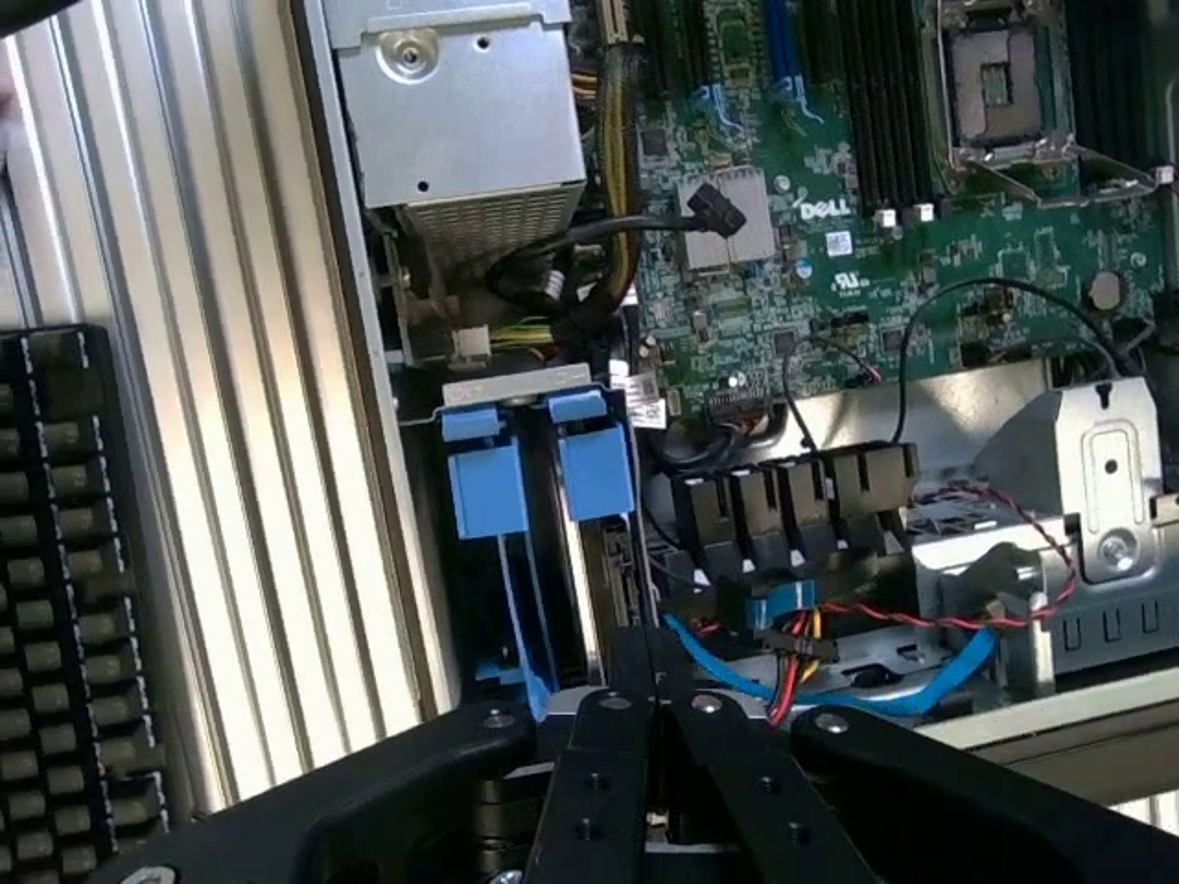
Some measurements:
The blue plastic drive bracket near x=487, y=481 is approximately 21 mm in width.
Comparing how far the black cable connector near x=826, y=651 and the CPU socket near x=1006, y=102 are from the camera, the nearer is the black cable connector.
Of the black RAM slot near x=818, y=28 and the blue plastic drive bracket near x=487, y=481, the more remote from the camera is the black RAM slot.
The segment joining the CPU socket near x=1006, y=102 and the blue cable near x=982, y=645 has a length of 290 mm.
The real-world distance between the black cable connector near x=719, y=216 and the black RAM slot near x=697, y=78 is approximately 98 mm.
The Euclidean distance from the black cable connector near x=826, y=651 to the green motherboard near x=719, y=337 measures 204 mm.
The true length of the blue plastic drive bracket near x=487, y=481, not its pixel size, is 39 mm.
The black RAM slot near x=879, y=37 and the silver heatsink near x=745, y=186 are 109 mm apart.
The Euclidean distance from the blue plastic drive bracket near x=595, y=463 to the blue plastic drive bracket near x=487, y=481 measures 34 mm.
